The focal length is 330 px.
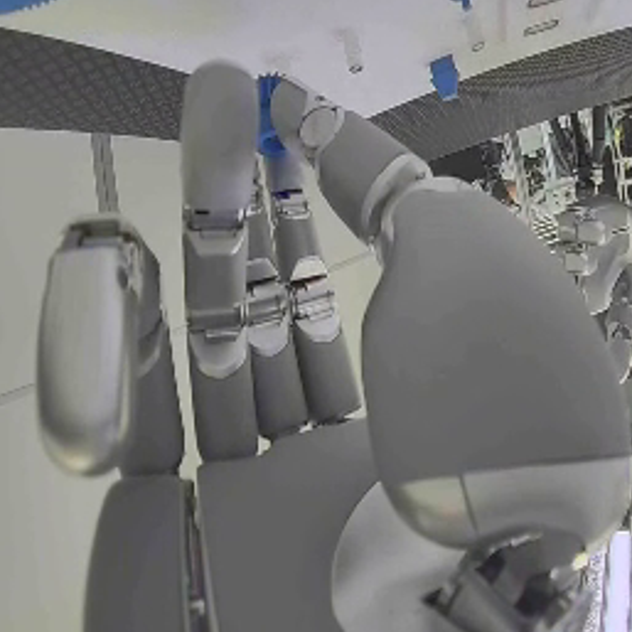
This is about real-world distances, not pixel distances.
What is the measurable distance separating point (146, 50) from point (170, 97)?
5.4 centimetres

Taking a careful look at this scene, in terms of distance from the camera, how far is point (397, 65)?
0.676 feet

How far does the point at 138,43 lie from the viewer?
123mm

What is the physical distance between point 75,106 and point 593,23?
14.35 inches

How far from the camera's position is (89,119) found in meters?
0.18

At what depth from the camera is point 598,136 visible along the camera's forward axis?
524 mm

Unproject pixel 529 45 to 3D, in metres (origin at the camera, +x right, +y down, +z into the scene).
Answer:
(0.163, -0.161, 0.182)

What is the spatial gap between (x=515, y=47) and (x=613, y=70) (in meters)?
0.24

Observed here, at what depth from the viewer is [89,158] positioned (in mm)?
834

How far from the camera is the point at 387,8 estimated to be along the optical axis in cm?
13.7

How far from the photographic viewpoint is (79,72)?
0.13 m

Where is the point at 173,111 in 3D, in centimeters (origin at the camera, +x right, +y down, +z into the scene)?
(-10.4, -10.8, 20.4)

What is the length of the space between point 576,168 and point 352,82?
70.7cm

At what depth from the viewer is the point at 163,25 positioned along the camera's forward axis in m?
0.12

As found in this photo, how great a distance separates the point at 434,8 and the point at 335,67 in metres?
0.07

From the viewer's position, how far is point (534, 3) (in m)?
0.12

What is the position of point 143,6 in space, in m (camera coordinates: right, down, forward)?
(-0.075, -0.094, 0.101)
